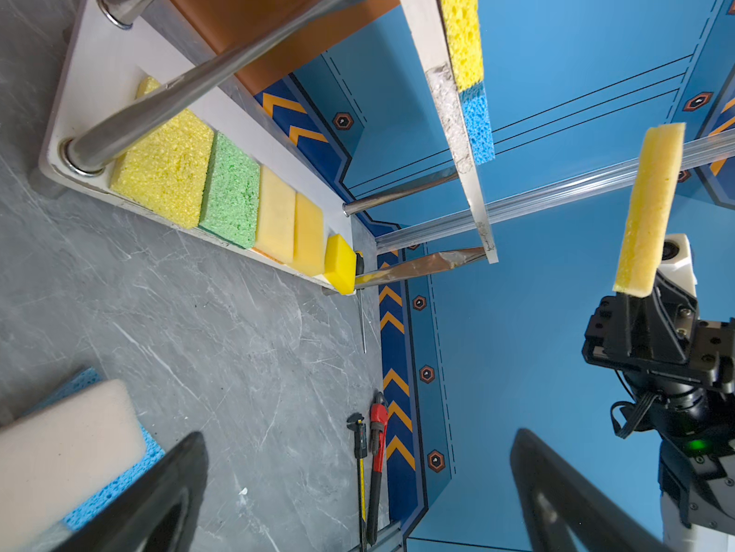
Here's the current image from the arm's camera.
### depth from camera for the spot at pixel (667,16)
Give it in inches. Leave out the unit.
20.4

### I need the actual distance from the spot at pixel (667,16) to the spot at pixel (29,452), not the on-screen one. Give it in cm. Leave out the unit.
94.1

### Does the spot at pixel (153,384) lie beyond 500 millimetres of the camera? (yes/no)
No.

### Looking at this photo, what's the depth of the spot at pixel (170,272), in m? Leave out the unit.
0.364

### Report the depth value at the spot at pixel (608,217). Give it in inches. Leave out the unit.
31.9

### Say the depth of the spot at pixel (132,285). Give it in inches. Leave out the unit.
12.7

